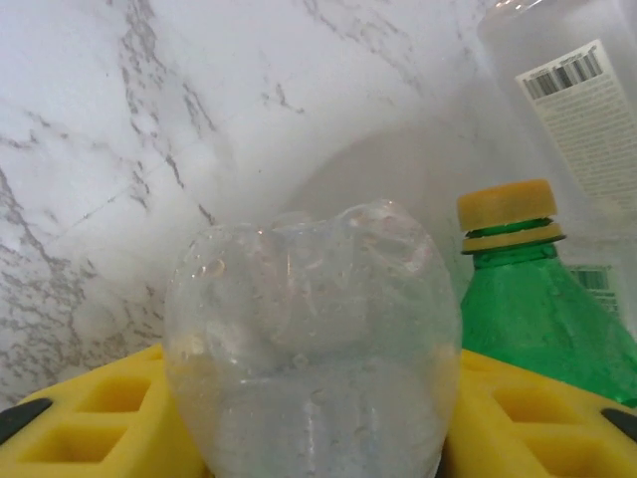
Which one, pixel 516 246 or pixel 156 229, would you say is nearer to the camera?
pixel 156 229

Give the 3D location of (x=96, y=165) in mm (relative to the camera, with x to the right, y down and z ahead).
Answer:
(-55, -18, 95)

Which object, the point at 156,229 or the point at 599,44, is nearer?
the point at 156,229

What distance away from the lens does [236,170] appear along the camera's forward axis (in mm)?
114

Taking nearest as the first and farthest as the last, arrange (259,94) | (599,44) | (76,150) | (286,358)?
(286,358)
(76,150)
(259,94)
(599,44)

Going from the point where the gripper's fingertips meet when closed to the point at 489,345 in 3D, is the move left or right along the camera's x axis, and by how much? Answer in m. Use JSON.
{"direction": "right", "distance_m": 0.053}

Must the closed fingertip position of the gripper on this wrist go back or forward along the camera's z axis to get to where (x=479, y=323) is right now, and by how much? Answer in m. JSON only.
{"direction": "forward", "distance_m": 0.031}

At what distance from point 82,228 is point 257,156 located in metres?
0.05

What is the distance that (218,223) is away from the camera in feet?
0.36

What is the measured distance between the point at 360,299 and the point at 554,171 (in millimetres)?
176

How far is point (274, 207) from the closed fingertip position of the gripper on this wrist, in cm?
4.8

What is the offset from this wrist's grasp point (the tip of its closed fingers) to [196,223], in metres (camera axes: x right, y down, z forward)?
(-0.034, -0.033, 0.012)

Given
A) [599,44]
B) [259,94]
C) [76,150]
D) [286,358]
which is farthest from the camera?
[599,44]

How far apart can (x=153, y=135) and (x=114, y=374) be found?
61mm

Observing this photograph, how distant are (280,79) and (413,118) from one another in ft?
0.19

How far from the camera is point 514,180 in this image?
0.18 meters

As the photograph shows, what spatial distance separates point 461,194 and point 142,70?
0.12m

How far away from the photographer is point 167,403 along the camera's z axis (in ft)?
0.21

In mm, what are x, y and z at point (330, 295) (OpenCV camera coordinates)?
(2, 9, 64)

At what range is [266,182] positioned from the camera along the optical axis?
119mm

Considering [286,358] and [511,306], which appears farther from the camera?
[511,306]

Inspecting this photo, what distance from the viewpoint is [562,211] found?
0.658 ft

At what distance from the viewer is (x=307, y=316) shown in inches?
2.46

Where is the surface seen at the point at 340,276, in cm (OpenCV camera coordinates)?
(0.4, 0.7, 6.6)

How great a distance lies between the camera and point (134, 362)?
7.7cm

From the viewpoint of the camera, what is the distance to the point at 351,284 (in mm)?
65
